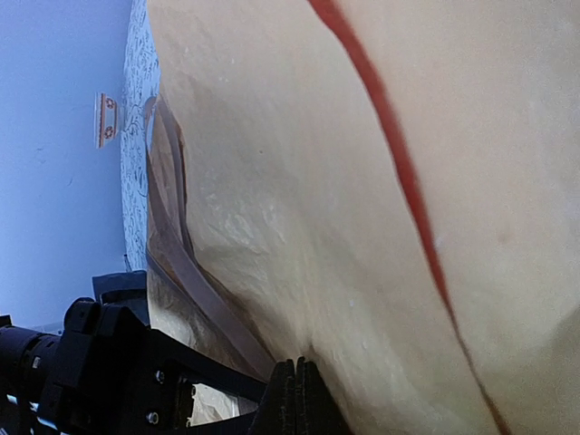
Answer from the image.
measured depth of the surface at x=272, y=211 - 10.9 cm
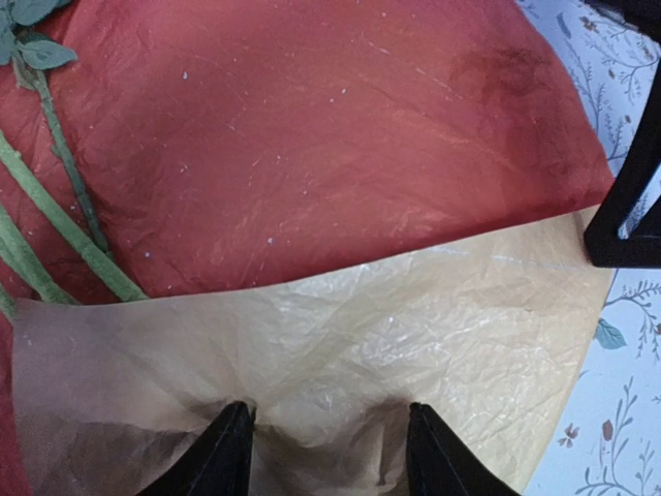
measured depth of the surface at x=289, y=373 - 9.4 cm
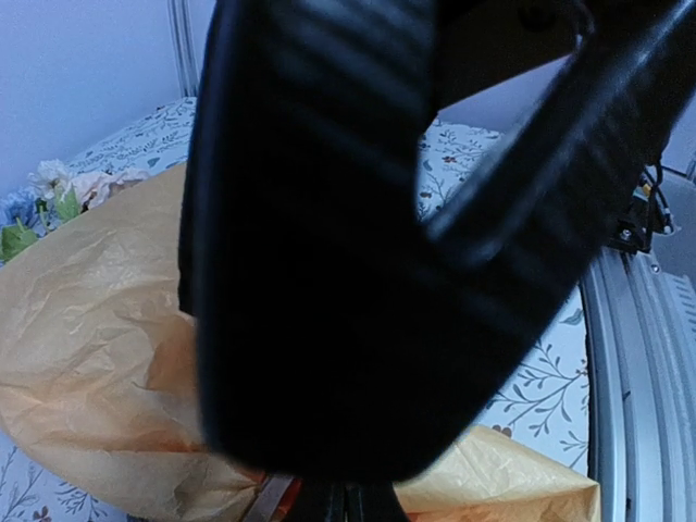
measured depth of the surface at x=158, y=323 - 16.0 cm
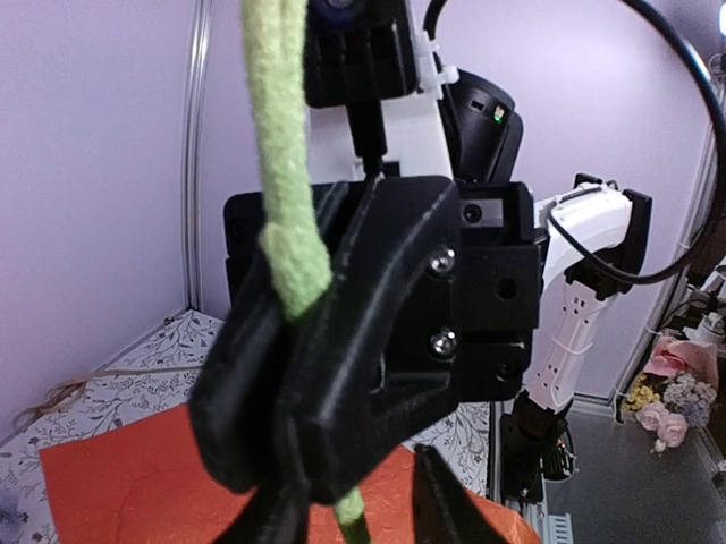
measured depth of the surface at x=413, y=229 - 7.3 cm
